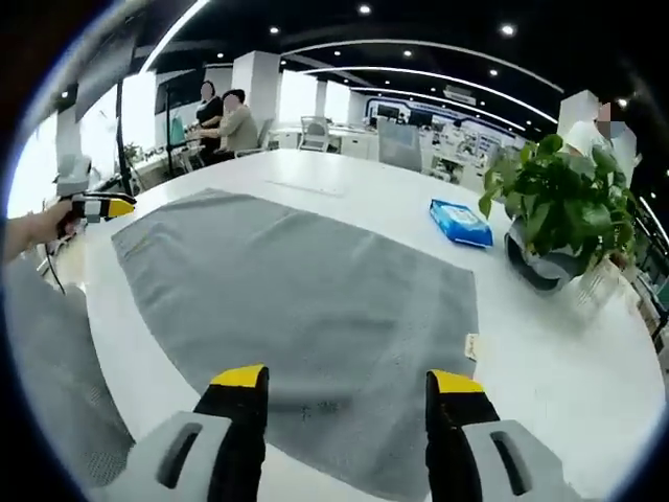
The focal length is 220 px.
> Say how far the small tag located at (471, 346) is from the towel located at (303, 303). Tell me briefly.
About 0.195 meters apart.
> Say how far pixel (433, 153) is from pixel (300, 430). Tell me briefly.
About 3.132 meters apart.
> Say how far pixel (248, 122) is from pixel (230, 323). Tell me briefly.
About 2.242 meters apart.
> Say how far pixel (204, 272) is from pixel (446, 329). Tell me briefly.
About 0.316 meters apart.
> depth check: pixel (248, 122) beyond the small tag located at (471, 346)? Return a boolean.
True
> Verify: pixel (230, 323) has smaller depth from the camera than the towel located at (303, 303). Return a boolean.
True
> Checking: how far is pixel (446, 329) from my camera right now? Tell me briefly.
Roughly 0.222 meters.
